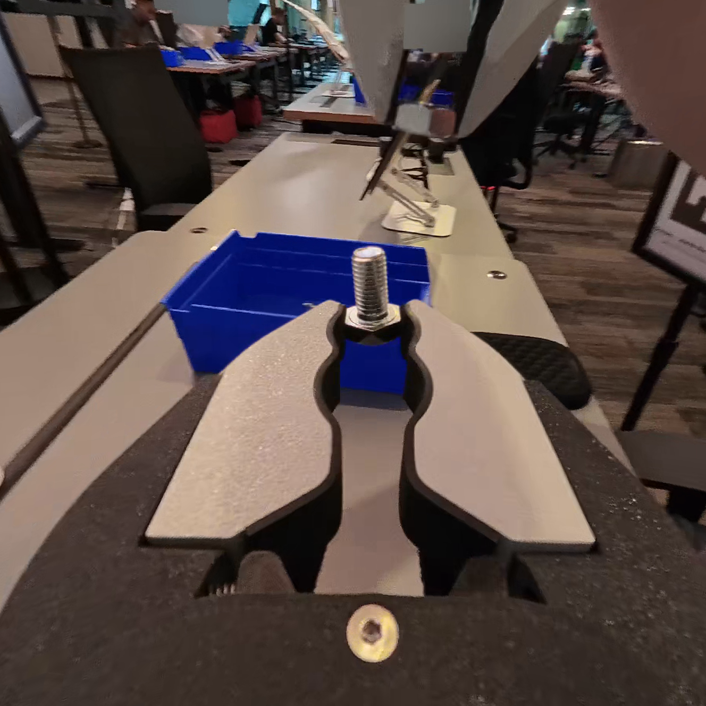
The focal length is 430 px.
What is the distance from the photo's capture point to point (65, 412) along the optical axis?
0.471 m

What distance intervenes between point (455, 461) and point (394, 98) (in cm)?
9.5

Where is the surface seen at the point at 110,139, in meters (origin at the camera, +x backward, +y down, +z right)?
(-1.209, -0.599, -0.670)

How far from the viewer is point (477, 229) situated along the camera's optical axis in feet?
3.343

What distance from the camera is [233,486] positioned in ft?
0.238

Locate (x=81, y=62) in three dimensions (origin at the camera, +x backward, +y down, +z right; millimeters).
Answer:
(-1138, -770, -711)

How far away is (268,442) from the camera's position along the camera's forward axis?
81 mm

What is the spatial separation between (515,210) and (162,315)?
311.2 centimetres

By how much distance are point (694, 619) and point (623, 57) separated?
1.013ft

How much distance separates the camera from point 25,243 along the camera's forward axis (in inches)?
92.95

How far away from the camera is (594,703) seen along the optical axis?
0.147ft

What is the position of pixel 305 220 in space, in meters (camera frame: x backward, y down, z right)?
(-1.020, -0.321, -0.110)

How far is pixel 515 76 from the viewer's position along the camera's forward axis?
111mm

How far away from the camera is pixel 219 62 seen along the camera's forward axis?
4.106 m

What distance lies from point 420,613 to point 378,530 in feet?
1.121

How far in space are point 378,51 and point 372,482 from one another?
0.364 m

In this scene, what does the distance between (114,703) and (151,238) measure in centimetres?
90.1

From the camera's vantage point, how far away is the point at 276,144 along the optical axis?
167.2cm
